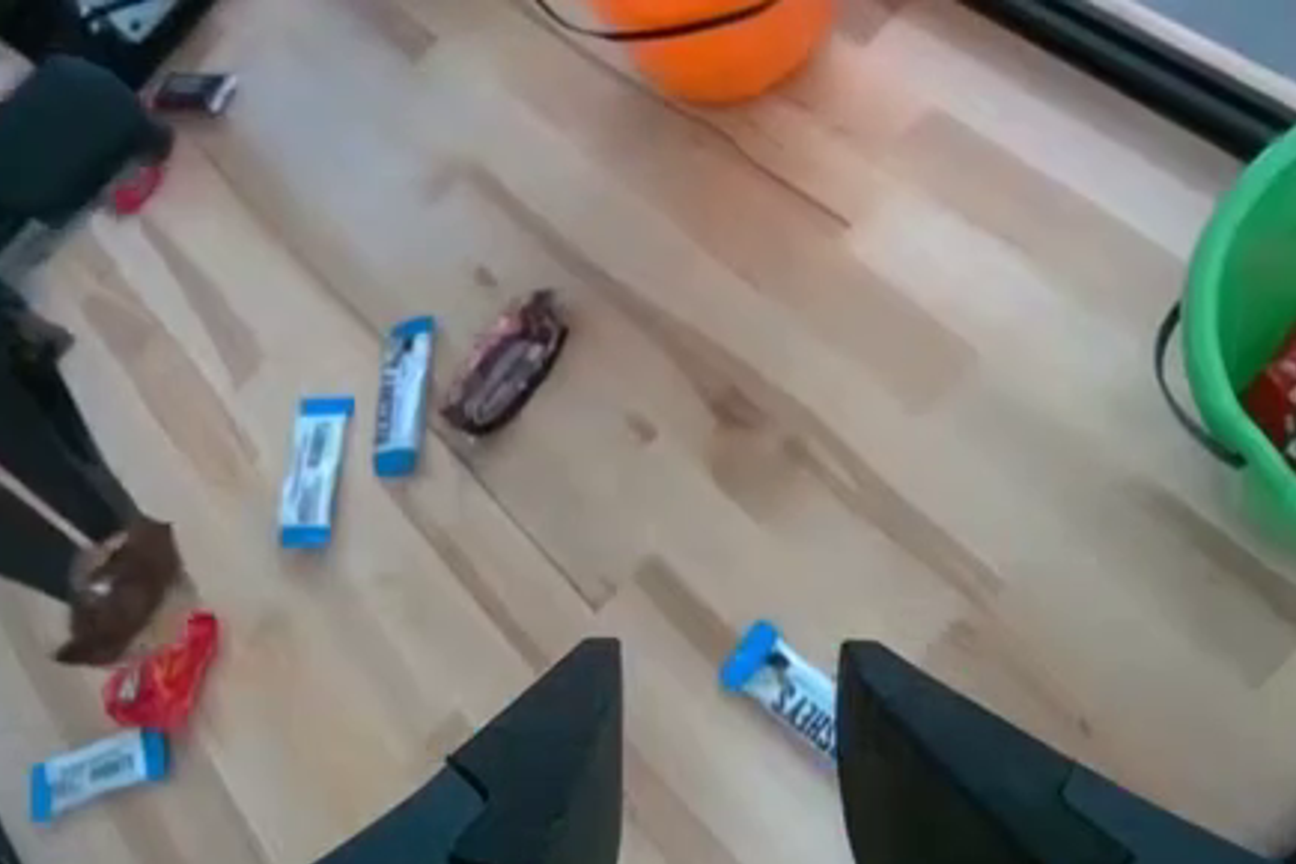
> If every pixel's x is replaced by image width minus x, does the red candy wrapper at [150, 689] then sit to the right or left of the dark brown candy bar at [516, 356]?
Right
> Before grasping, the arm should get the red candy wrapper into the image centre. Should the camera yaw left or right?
Left
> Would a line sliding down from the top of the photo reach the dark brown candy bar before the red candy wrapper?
Yes
